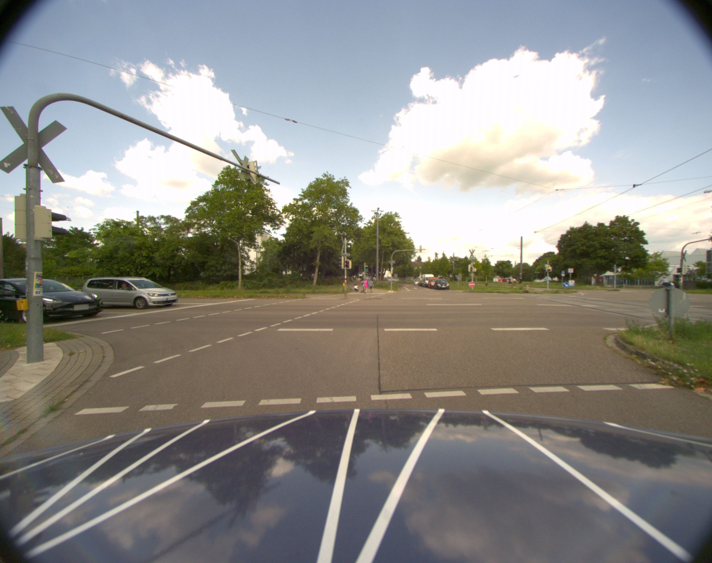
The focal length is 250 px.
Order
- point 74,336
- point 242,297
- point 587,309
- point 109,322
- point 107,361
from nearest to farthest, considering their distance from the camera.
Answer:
point 107,361 → point 74,336 → point 109,322 → point 587,309 → point 242,297

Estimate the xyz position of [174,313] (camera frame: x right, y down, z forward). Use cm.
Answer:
(-868, 139, 1186)

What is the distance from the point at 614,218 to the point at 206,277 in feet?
226

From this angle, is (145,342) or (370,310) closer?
(145,342)

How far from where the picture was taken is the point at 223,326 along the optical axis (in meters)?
8.72

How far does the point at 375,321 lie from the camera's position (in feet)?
30.4

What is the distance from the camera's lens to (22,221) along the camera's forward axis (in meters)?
4.50

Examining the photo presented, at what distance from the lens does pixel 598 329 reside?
7510 millimetres

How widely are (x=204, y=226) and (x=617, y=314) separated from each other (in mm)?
35733

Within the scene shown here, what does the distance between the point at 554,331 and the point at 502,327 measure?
4.23 feet

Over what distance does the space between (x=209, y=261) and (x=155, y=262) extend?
23.8 ft

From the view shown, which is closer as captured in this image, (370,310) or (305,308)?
(370,310)

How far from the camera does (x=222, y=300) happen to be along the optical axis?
1776 centimetres

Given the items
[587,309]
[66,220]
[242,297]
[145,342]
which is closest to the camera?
[145,342]

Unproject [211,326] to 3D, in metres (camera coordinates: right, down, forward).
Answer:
(-5.08, 1.46, 8.70)

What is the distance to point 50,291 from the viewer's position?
10.1m

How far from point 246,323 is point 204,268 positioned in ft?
105

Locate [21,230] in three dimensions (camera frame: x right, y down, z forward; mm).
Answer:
(-6206, -989, 4614)

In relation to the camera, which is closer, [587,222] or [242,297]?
[242,297]

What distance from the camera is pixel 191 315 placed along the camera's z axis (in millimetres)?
11290

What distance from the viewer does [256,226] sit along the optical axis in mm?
25228

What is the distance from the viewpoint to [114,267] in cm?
2914

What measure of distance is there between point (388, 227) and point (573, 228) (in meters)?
37.8
